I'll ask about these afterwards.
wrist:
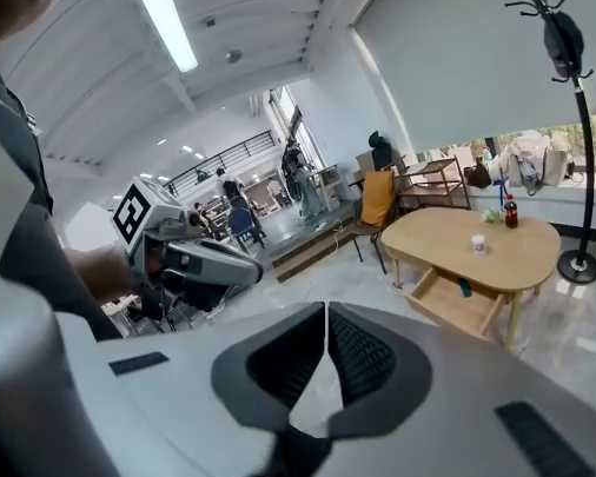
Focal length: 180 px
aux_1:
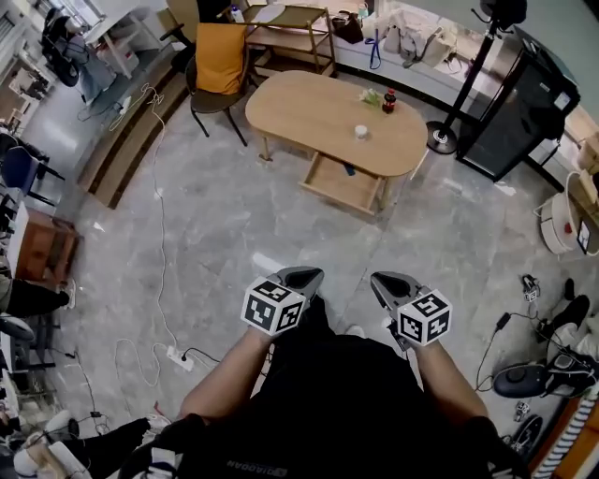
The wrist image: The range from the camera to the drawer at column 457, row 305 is 53 cm.
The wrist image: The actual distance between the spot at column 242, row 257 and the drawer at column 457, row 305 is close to 81 cm.
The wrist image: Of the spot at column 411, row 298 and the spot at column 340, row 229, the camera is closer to the spot at column 411, row 298.
